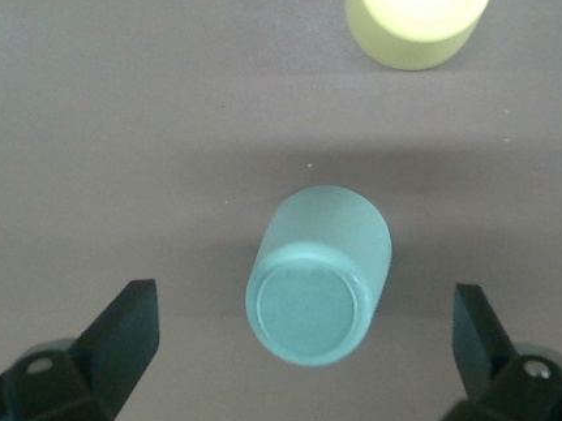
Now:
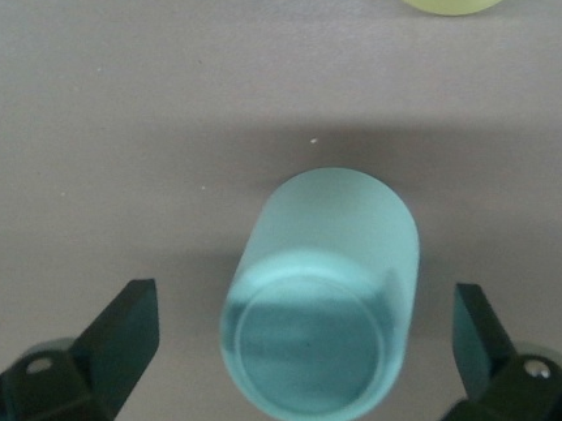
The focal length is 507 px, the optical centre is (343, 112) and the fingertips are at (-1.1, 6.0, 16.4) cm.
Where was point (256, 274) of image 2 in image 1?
[270, 260]
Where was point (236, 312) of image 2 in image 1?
[257, 286]
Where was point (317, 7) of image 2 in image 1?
[311, 64]
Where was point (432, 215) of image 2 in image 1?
[401, 220]
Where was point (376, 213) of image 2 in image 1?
[358, 218]
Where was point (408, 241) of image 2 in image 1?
[381, 239]
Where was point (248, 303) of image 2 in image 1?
[264, 279]
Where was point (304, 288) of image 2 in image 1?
[304, 269]
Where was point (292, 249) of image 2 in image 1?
[296, 243]
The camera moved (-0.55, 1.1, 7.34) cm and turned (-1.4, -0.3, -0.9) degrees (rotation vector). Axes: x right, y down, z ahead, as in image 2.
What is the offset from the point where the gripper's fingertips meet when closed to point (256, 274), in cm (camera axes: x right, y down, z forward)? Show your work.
Match in image 1: (270, 260)
Lens distortion: small
With the camera's turn undone = (270, 260) rotated by (1.4, 0.3, 0.9) degrees = (271, 245)
Shift in y = 245 − 274 = -29 px
Pixels from centre = 245 − 112 = 133 px
Depth = (focal length × move down − pixels from centre × move ahead) / shift = (507 × 1.1 − 133 × 7.34) / (-29) = (557.7 − 976.22) / (-29) = -418.52 / (-29) = 14.4 cm
Right of the camera = (x − centre x) × depth / focal length = (256 − 343) × 14.4 / 507 = -2.5 cm
Down from the camera = (y − centre y) × depth / focal length = (274 − 112) × 14.4 / 507 = 4.6 cm
From the fingertips = (right, down, depth) − fingertips = (-2.5, 4.6, 14.4) − (-1.1, 6.0, 16.4) = (-1.4, -1.4, -2.0) cm
Between the fingers? maybe
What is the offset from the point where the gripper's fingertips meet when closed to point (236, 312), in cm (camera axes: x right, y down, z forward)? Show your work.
Match in image 1: (257, 286)
Lens distortion: small
With the camera's turn undone = (257, 286) rotated by (1.4, 0.3, 0.9) degrees = (258, 271)
Shift in y = 271 − 312 = -41 px
Pixels from centre = 271 − 112 = 159 px
Depth = (focal length × move down − pixels from centre × move ahead) / shift = (507 × 1.1 − 159 × 7.34) / (-41) = (557.7 − 1167.06) / (-41) = -609.36 / (-41) = 14.9 cm
Right of the camera = (x − centre x) × depth / focal length = (236 − 343) × 14.9 / 507 = -3.1 cm
Down from the camera = (y − centre y) × depth / focal length = (312 − 112) × 14.9 / 507 = 5.9 cm
From the fingertips = (right, down, depth) − fingertips = (-3.1, 5.9, 14.9) − (-1.1, 6.0, 16.4) = (-2.0, -0.1, -1.5) cm
Between the fingers? maybe
